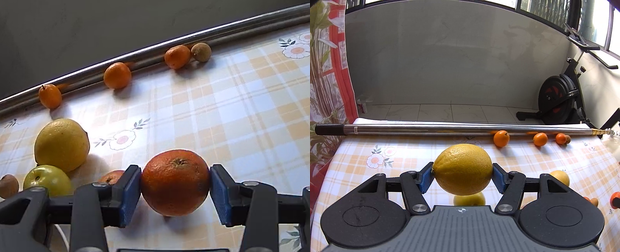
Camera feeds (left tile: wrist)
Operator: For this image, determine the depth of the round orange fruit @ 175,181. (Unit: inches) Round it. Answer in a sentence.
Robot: The distance from the camera to the round orange fruit @ 175,181 is 5 inches.
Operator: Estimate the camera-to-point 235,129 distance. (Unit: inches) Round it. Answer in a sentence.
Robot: From the viewpoint of this photo, point 235,129 is 10 inches away.
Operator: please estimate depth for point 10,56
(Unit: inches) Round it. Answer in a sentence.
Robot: Looking through the camera, point 10,56 is about 56 inches away.
